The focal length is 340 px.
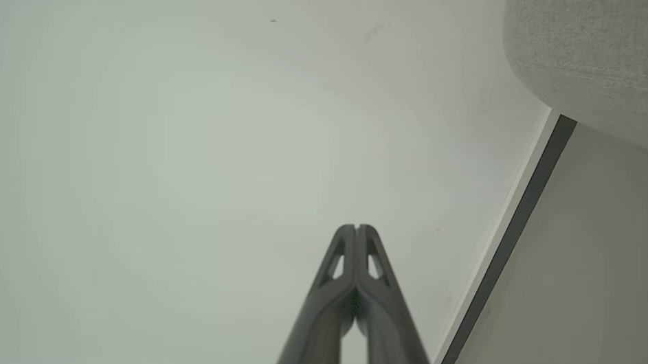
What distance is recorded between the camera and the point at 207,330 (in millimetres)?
829

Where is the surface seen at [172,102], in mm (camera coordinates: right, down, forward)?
(-257, -134, 617)

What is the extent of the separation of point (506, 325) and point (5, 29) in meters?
1.08

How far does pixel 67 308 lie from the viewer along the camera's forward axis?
79.5cm

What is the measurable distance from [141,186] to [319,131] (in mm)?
358

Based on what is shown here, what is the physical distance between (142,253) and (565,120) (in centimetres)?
89.8

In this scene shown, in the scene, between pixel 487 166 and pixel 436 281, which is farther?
pixel 436 281

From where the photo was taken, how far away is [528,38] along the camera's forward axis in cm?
29.2

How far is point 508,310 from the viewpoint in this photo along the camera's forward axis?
0.71 m

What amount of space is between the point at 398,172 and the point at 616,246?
1.277 ft

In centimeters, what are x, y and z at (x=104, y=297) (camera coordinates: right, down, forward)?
(-50.0, 26.4, 78.6)

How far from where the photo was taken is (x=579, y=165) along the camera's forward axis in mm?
588

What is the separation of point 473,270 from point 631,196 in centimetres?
36.5

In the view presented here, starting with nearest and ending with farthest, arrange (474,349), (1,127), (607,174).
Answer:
1. (607,174)
2. (1,127)
3. (474,349)

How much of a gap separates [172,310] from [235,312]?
145 millimetres

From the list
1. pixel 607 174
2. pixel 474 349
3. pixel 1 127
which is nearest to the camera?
pixel 607 174

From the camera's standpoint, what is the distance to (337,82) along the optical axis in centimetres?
59.8

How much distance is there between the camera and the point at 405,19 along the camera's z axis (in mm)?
556

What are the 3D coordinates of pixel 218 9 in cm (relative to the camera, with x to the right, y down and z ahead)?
(-16.2, -26.5, 56.0)

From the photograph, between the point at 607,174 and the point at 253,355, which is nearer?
the point at 607,174

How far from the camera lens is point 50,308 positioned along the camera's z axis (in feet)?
2.61

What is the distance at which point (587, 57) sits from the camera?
222mm

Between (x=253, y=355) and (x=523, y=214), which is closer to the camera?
(x=523, y=214)
